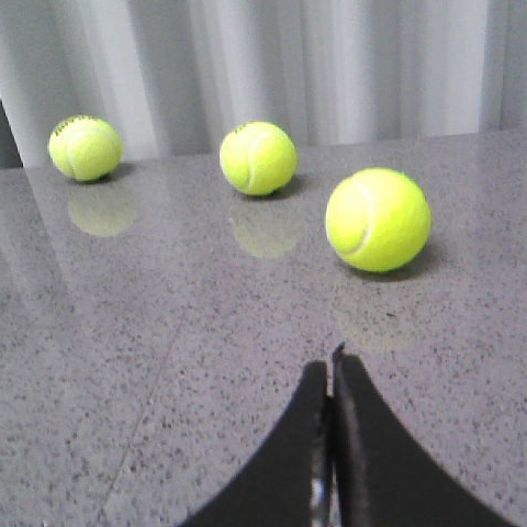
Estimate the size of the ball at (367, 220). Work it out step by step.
Physical size: about 6.6 cm
Edges: (325, 220), (430, 220)
Size in the image = 430 - 325 = 105 px
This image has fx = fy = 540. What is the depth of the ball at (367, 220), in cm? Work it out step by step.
Depth = focal length * physical size / size in the image = 540 * 6.6 / 105 = 33.9 cm
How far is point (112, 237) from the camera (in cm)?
43.5
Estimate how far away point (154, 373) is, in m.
0.276
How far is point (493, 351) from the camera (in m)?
0.272
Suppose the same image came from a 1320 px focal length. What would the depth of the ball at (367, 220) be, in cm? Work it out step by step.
Depth = focal length * physical size / size in the image = 1320 * 6.6 / 105 = 83.0 cm
